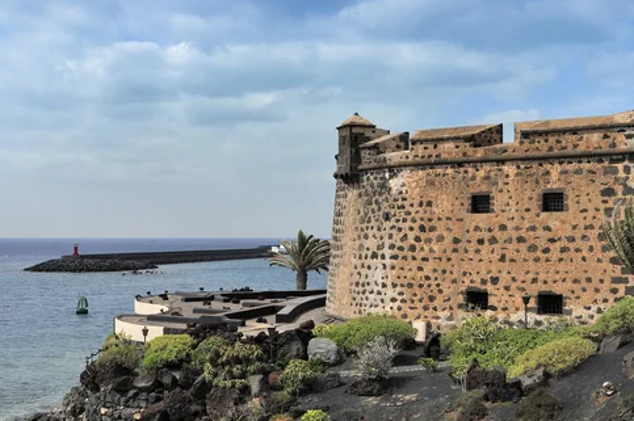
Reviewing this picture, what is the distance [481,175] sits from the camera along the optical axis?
85.5 feet

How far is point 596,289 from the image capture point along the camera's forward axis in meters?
24.1

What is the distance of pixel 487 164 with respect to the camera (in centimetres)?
2597

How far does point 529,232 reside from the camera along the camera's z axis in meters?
25.1

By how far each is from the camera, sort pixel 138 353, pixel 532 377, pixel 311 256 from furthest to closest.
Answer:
pixel 311 256 > pixel 138 353 > pixel 532 377

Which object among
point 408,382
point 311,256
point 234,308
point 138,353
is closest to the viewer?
point 408,382

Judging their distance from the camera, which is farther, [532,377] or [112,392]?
[112,392]

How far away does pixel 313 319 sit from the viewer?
105ft

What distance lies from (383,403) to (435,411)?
1882 mm

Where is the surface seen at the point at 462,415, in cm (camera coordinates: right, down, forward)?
(359, 505, 1771)

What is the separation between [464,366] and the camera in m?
20.9

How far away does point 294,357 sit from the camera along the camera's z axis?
79.2ft

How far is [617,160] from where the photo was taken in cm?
2395

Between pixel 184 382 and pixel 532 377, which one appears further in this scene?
pixel 184 382

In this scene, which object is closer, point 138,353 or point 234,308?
point 138,353

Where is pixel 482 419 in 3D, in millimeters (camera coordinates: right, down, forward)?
(4019, 5075, 17473)

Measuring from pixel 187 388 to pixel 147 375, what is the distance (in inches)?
62.1

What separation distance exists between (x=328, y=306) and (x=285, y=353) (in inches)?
312

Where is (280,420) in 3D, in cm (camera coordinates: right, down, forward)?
(-105, 602, 2045)

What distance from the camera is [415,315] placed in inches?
1065

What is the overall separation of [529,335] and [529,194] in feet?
16.7

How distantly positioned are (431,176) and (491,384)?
34.2 ft

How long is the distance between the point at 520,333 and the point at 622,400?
312 inches
